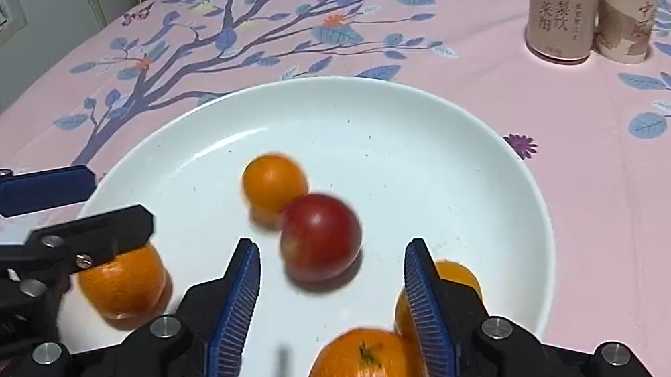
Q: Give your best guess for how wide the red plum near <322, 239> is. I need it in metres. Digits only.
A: 0.039
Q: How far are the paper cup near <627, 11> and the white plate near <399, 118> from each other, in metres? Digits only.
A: 0.236
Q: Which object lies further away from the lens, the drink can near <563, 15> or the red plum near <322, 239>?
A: drink can
